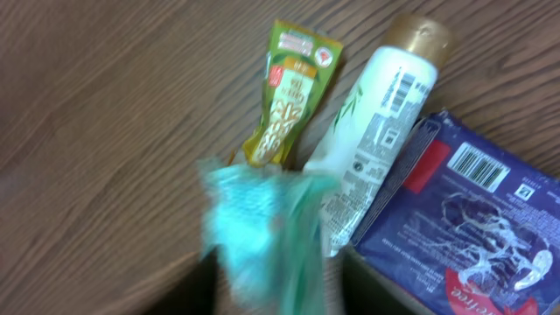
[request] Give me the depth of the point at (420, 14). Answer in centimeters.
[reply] 22.6 cm.
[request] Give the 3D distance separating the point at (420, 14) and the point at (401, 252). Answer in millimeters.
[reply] 185 mm.
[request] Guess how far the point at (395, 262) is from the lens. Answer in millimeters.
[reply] 197 mm.
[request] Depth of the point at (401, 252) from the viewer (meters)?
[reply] 0.195 m.
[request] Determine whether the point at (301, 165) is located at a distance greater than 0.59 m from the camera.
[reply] No.
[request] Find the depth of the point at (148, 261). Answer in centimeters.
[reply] 31.9 cm.
